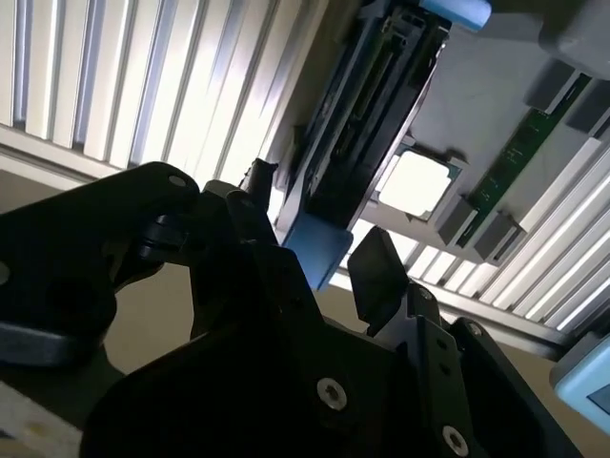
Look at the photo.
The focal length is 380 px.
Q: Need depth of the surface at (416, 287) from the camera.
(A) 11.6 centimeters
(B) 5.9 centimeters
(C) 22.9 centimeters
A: (A)
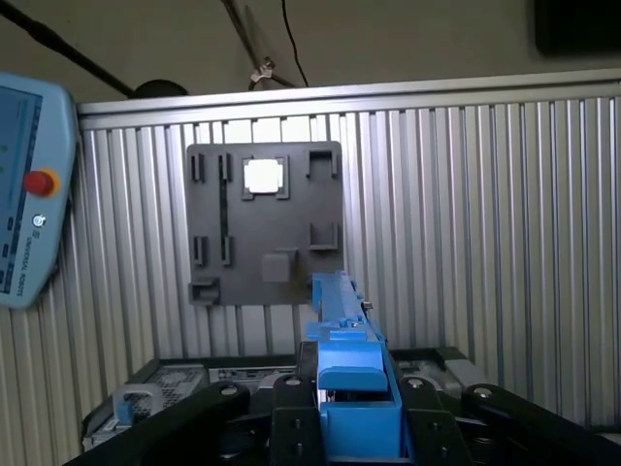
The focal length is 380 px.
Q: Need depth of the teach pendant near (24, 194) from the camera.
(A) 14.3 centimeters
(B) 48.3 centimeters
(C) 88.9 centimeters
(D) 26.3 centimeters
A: (B)
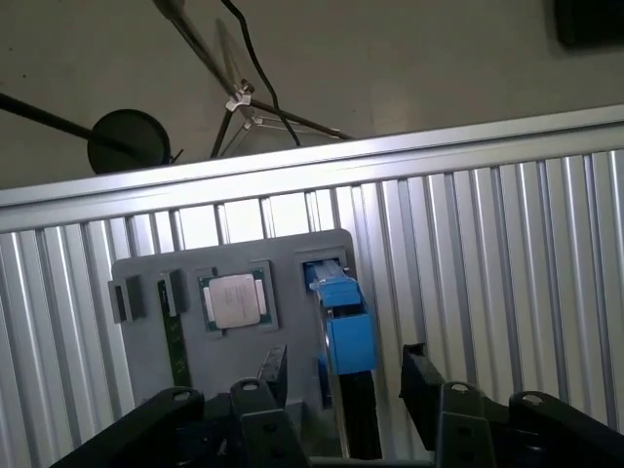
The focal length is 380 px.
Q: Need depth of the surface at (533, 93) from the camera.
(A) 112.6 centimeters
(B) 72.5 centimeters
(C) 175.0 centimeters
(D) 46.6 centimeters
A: (A)
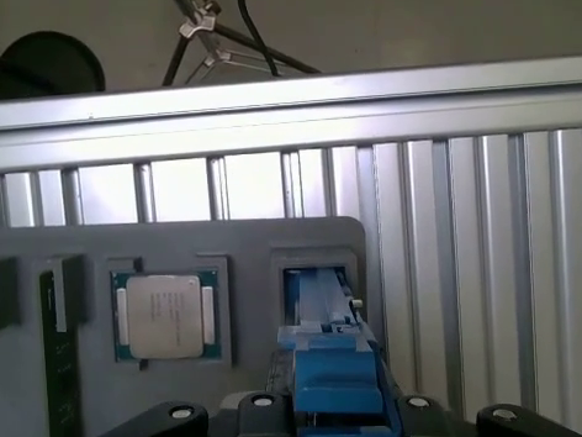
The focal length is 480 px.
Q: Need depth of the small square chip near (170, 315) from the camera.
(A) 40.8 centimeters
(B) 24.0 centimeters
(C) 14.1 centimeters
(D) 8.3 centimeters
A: (B)
